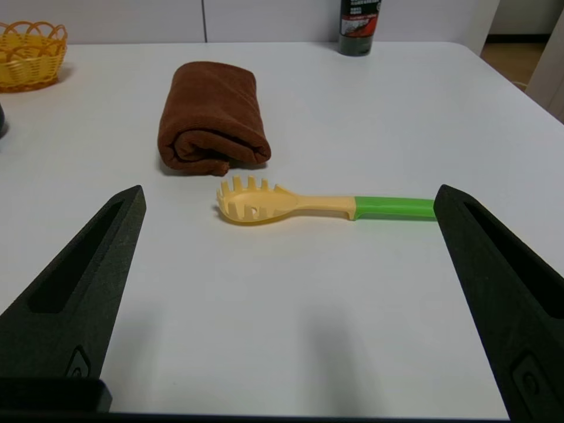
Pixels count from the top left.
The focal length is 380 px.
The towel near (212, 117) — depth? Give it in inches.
11.8 inches
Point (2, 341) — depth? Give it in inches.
2.5 inches
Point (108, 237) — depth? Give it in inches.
3.5 inches
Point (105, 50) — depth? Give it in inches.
22.2 inches
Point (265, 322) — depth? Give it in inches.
8.7 inches
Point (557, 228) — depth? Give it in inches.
11.6 inches
